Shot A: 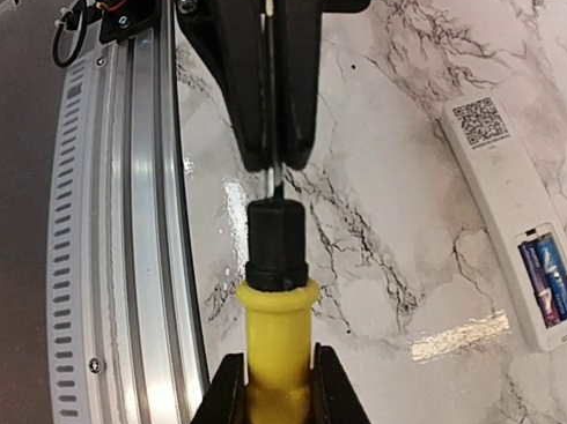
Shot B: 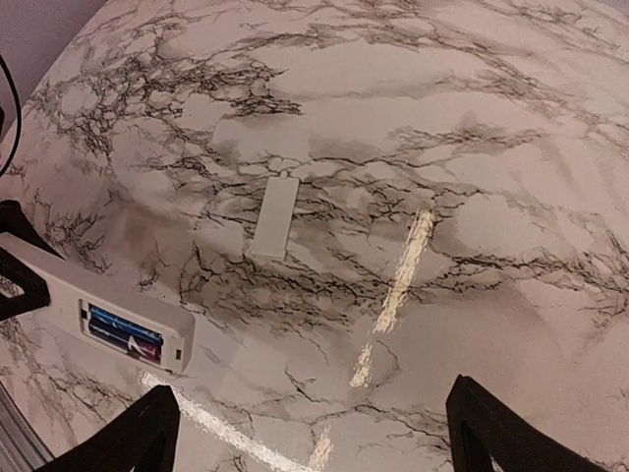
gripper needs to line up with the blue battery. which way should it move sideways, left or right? left
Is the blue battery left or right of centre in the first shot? right
